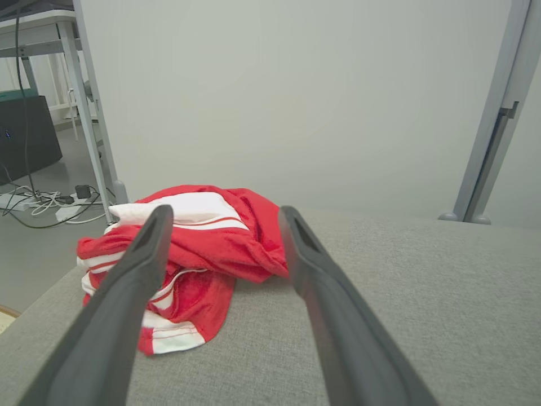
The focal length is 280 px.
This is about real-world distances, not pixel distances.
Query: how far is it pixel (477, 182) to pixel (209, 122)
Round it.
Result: I'd say 26 inches.
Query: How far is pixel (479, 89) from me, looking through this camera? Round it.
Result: I'd estimate 23 inches.
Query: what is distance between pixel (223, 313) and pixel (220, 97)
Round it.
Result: Straight line: 23 inches.
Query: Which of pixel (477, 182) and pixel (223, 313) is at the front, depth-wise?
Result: Going with pixel (223, 313).
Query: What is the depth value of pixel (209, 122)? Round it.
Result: Depth: 29 inches.
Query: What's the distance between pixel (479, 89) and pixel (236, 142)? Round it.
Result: Roughly 21 inches.
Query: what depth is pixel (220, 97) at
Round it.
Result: Close to 28 inches.
